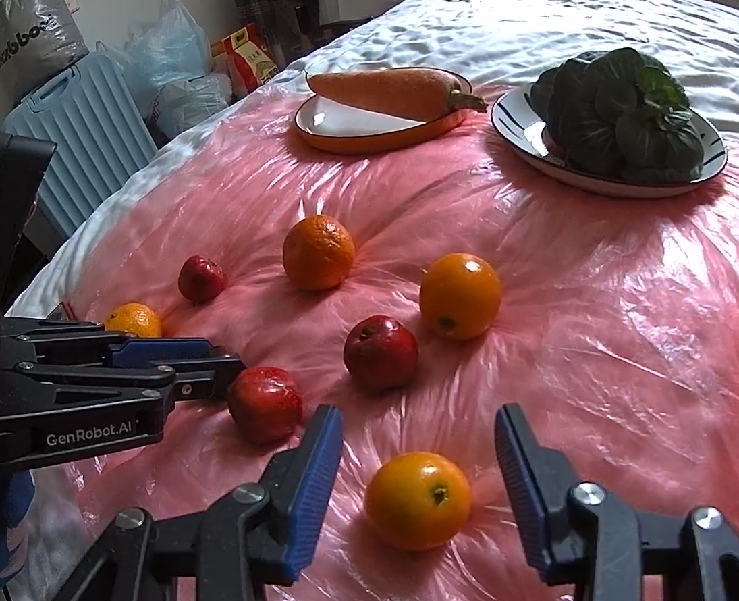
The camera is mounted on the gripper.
Can you tell how far the spot at pixel <500, 387> is from the camera?
A) 32.4 centimeters
B) 64.1 centimeters
C) 16.3 centimeters
Answer: C)
Can you tell how far the spot at pixel <123, 414> is from the camera?
A) 7.7 centimeters
B) 11.5 centimeters
C) 5.1 centimeters
Answer: B)
Can you tell how far the spot at pixel <115, 281> is from the camera?
A) 28.6 centimeters
B) 10.0 centimeters
C) 16.9 centimeters
Answer: A)
Can you tell how far the spot at pixel <299, 304> is from the camera?
A) 11.8 centimeters
B) 47.8 centimeters
C) 23.7 centimeters
D) 5.8 centimeters
Answer: C)
Can you tell how far the spot at pixel <383, 272> is from the camera?
A) 23.7 centimeters
B) 44.9 centimeters
Answer: A)
Can you tell how far the spot at pixel <294, 1> is from the camera?
A) 151.6 centimeters
B) 273.3 centimeters
Answer: A)
